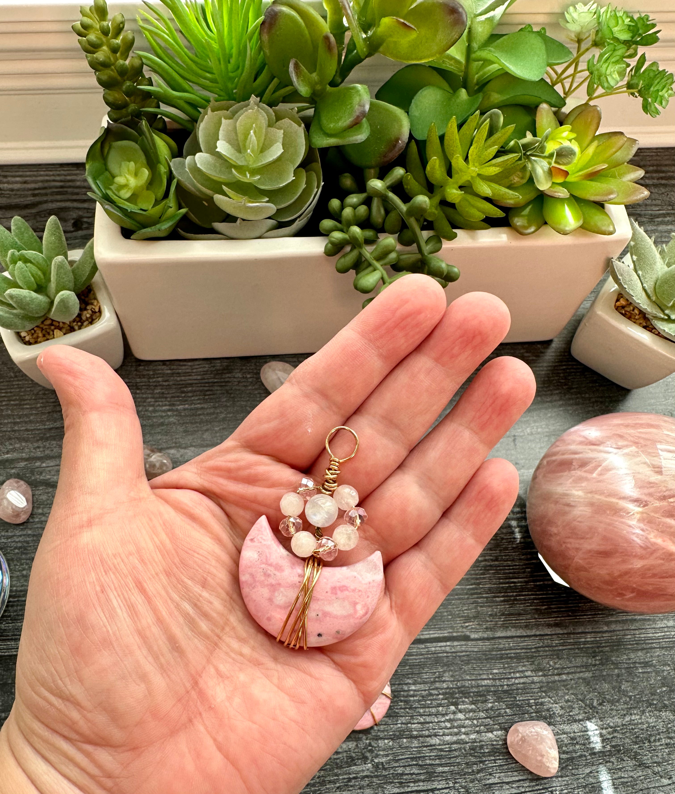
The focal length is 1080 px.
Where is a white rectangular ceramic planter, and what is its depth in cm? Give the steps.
Location: (324, 297)
Edge pixels: (114, 297), (619, 253)
Size in the image = sqrt((619 - 114)**2 + (297 - 253)**2) = 507 px
True size ~ 20.4 cm
Depth = focal length * true size / size in the image = 1080 * 20.4 / 507 = 43.5 cm
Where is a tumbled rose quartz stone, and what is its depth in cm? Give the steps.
Location: (534, 747)
Edge pixels: (516, 722), (554, 773)
Size in the image = sqrt((554 - 516)**2 + (773 - 722)**2) = 64 px
True size ~ 2.5 cm
Depth = focal length * true size / size in the image = 1080 * 2.5 / 64 = 42.2 cm
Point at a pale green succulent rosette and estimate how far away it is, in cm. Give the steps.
Location: (249, 171)
Edge pixels: (174, 173), (320, 171)
Size in the image = sqrt((320 - 174)**2 + (173 - 171)**2) = 146 px
True size ~ 5.4 cm
Depth = focal length * true size / size in the image = 1080 * 5.4 / 146 = 39.9 cm
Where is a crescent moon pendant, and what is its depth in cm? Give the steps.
Location: (285, 580)
Edge pixels: (239, 566), (373, 609)
Size in the image = sqrt((373 - 239)**2 + (609 - 566)**2) = 141 px
True size ~ 4.9 cm
Depth = focal length * true size / size in the image = 1080 * 4.9 / 141 = 37.5 cm
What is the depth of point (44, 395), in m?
0.464
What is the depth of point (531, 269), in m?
0.437
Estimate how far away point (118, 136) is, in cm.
40.7
